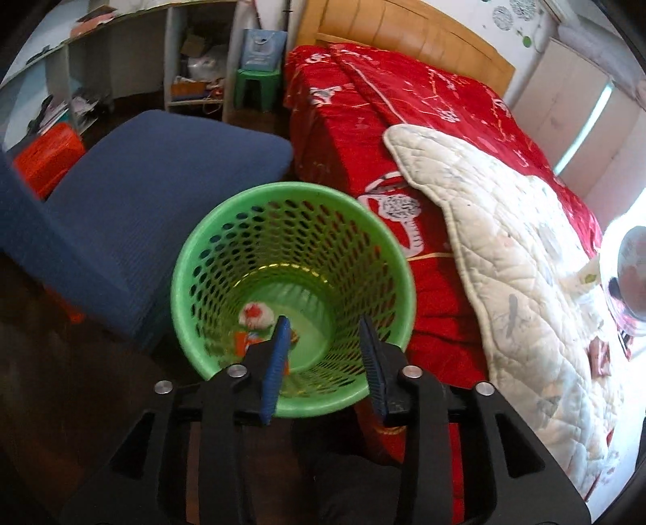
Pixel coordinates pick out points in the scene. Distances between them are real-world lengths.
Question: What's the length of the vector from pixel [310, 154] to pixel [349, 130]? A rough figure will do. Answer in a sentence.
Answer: It comes to 17 cm.

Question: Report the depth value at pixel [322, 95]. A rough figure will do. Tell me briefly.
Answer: 65 cm from the camera.

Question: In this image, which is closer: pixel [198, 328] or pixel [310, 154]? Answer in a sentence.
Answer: Pixel [198, 328] is in front.

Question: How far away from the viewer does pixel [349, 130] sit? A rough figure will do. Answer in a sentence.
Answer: The depth is 51 cm.

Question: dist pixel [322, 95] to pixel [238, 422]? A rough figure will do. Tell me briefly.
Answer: About 81 cm.

